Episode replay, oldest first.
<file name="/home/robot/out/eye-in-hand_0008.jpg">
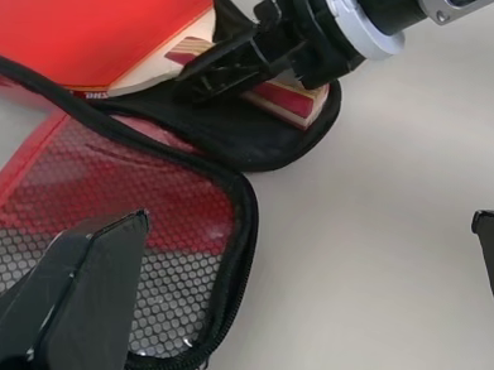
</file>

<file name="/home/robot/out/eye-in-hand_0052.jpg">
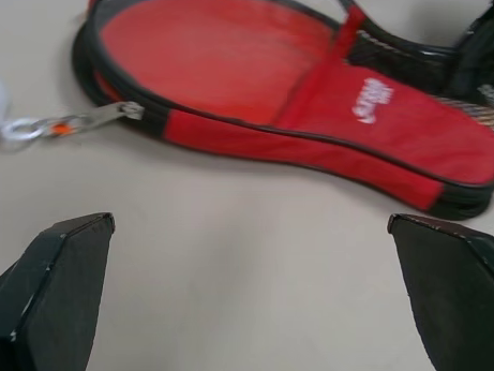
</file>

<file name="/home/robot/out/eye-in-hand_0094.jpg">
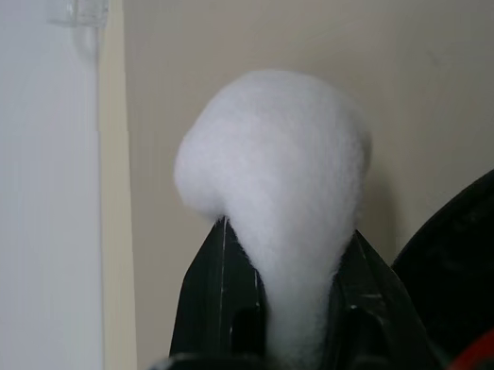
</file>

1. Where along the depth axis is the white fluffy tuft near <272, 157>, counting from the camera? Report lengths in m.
around 0.064 meters
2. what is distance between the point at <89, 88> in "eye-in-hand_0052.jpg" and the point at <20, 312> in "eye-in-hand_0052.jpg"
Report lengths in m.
around 0.196 meters
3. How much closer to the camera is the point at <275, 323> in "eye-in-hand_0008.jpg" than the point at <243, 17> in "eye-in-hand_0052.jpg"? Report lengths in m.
0.079 meters
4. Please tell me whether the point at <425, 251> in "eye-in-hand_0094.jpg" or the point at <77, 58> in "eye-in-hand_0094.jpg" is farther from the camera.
the point at <77, 58> in "eye-in-hand_0094.jpg"
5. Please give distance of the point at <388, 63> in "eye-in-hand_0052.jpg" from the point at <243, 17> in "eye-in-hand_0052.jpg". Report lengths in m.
around 0.101 meters
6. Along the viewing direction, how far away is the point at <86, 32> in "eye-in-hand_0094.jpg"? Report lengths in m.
around 0.599 meters
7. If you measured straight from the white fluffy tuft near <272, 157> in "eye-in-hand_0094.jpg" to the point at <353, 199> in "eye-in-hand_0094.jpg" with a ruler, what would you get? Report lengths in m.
around 0.017 meters
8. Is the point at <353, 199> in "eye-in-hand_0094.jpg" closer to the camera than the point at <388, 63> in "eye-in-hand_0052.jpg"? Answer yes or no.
yes
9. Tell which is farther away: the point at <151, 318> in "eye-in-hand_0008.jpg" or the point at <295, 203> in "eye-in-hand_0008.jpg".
the point at <295, 203> in "eye-in-hand_0008.jpg"
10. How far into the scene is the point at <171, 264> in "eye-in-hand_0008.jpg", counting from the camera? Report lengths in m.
around 0.220 meters
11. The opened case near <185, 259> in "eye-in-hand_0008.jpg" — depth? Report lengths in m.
around 0.222 meters
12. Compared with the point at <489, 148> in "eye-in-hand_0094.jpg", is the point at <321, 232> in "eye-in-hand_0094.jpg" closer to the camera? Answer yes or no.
yes
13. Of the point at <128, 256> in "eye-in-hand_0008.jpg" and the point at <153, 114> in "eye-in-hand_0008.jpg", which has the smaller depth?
the point at <128, 256> in "eye-in-hand_0008.jpg"
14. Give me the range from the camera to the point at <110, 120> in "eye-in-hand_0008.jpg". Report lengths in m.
around 0.257 meters
